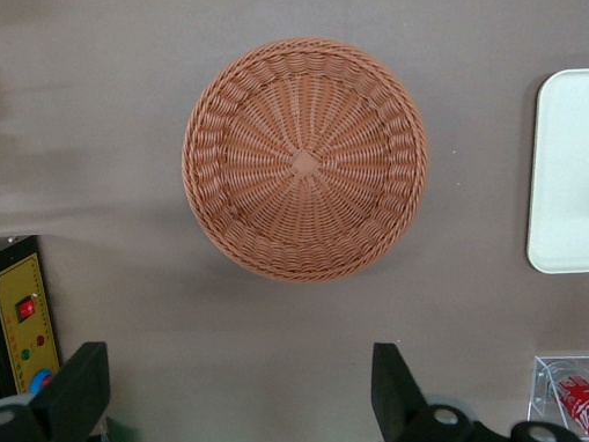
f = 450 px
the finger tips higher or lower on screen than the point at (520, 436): higher
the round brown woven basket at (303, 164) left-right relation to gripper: right
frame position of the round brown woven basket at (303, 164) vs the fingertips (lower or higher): higher
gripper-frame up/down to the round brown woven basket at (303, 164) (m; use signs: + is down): -0.035
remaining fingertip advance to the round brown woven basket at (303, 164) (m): 0.427
